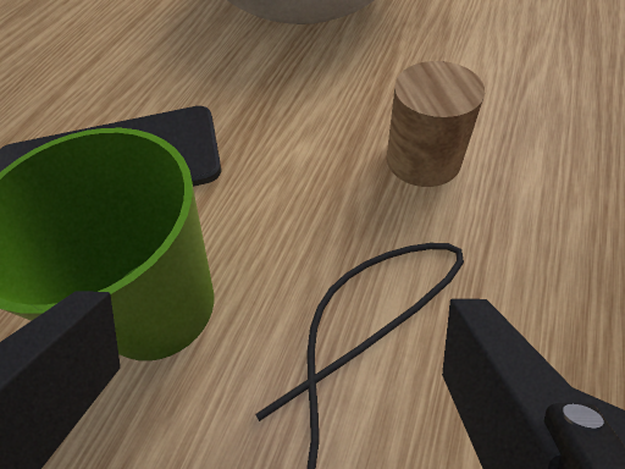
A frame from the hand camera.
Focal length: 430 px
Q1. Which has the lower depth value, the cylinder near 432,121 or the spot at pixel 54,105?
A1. The cylinder near 432,121.

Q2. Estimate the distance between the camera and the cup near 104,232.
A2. About 8.6 in.

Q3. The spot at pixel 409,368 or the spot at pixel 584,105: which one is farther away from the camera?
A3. The spot at pixel 584,105.

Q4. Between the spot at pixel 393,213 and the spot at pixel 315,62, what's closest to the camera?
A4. The spot at pixel 393,213.

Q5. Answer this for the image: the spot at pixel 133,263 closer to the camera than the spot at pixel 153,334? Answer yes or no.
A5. No.

